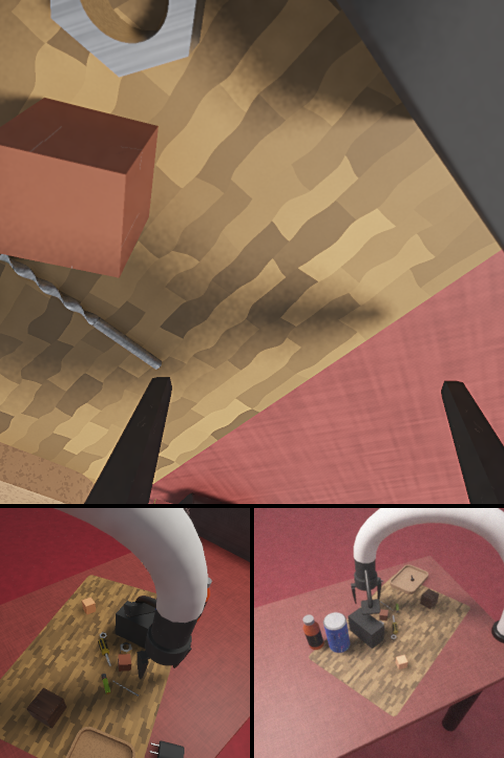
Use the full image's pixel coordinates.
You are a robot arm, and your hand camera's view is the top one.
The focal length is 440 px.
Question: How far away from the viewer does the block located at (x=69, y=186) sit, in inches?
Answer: approximately 3.5 in

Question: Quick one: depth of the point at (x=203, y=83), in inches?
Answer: approximately 4.0 in

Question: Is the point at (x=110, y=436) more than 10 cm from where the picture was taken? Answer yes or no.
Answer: yes

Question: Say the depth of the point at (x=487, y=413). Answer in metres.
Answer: approximately 0.169 m

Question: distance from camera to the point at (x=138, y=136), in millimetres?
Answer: approximately 101 mm

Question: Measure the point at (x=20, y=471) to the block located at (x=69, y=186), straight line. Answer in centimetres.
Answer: approximately 16.4 cm

